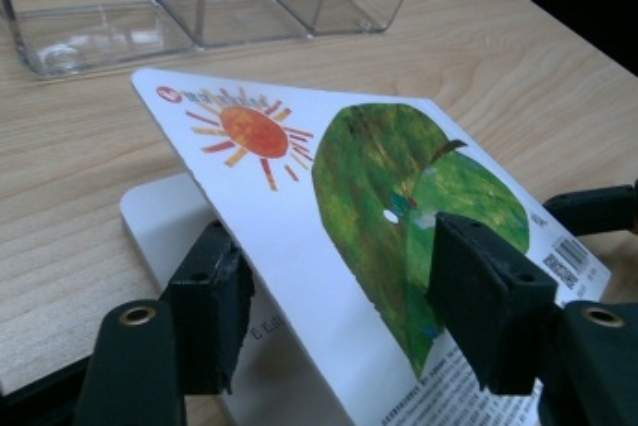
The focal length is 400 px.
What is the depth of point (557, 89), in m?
0.337
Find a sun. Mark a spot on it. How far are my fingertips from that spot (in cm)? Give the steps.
Where the fingertips would meet: at (336, 248), depth ≈ 11.4 cm
Sun: at (246, 120), depth ≈ 11.2 cm
Forward = object depth - fingertip depth = 11.2 - 11.4 = -0.2 cm
Right of the fingertips ≈ -2.5 cm
Down from the fingertips ≈ -3.6 cm
Distance = √(forward² + right² + down²) = √((-0.2)² + (-2.5)² + (-3.6)²) = 4.4 cm
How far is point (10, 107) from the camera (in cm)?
16.1
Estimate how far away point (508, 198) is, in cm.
18.4
